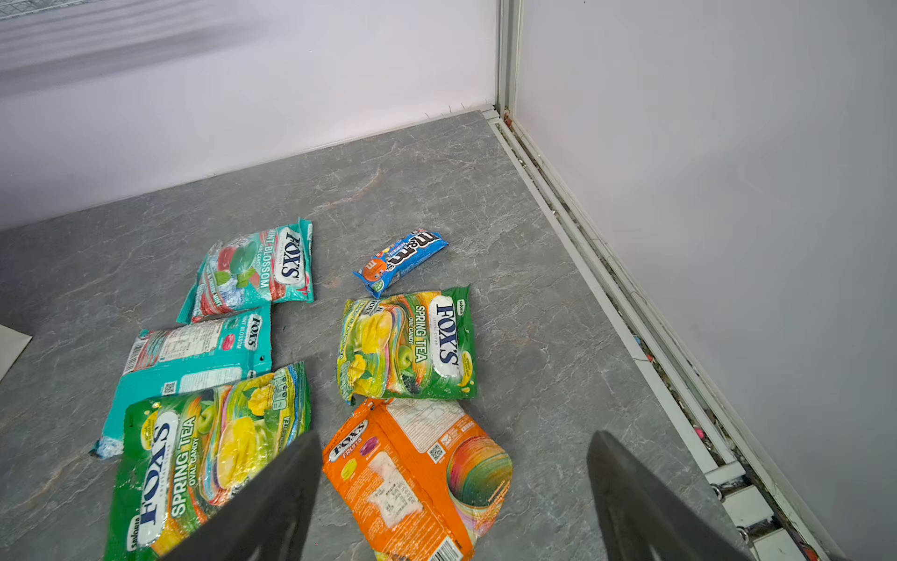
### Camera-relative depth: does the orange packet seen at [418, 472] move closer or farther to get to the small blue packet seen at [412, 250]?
Farther

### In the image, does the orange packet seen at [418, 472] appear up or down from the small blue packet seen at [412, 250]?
Down

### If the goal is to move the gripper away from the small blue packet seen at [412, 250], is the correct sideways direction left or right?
Right

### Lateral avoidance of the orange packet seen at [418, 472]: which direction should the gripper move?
Right

